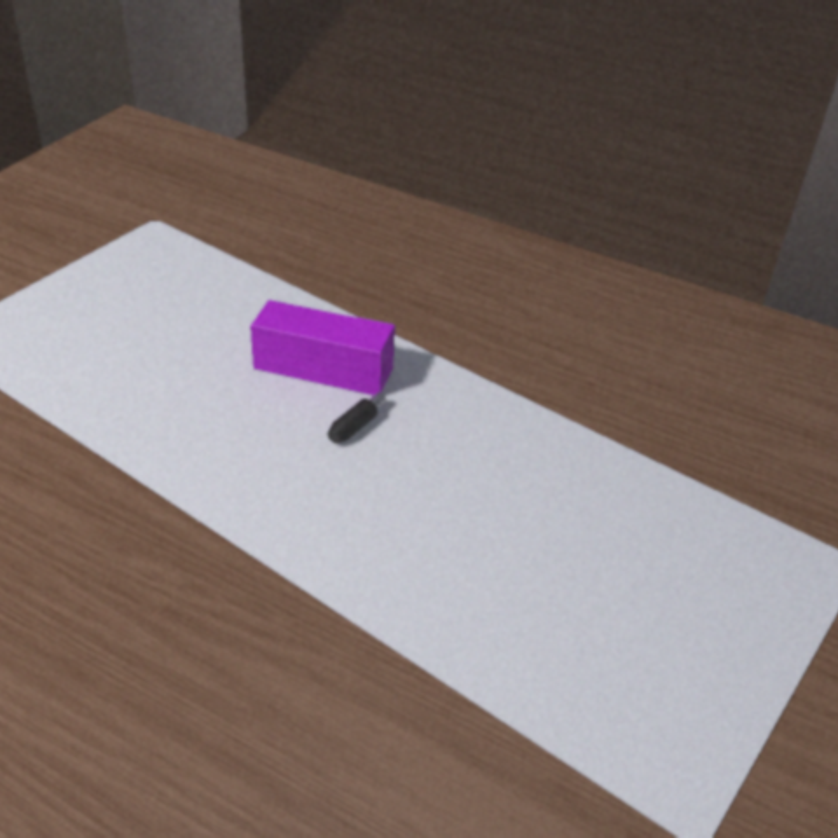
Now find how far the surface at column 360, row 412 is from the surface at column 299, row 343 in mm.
63
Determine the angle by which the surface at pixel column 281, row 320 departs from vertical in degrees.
90
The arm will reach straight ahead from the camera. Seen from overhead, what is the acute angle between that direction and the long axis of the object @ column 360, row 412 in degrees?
34
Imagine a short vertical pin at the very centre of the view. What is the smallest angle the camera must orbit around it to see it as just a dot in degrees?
49
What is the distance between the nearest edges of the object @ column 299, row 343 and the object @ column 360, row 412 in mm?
5
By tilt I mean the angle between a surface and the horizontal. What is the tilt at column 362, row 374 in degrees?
90
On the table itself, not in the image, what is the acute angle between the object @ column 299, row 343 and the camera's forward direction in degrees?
77
